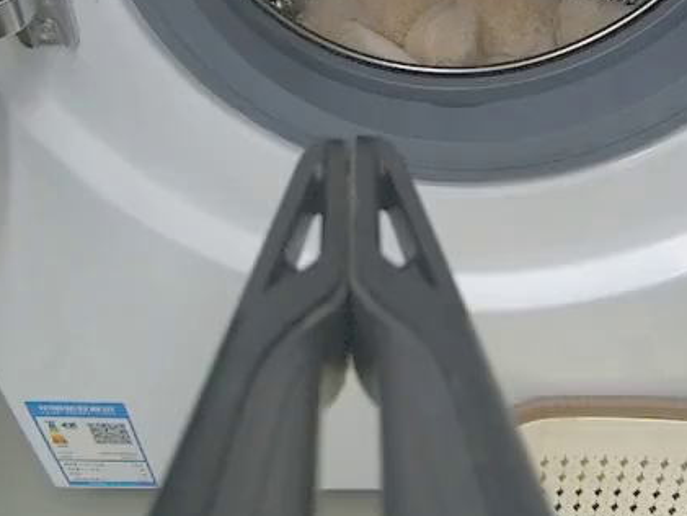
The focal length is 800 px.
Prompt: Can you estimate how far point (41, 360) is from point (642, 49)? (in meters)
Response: 0.422m

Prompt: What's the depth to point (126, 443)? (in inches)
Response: 23.8in

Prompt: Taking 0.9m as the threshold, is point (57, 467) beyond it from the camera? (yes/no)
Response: no

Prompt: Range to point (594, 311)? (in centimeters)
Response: 46.5cm

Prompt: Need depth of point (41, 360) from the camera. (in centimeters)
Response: 54.5cm

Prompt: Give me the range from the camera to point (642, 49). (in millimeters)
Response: 416mm

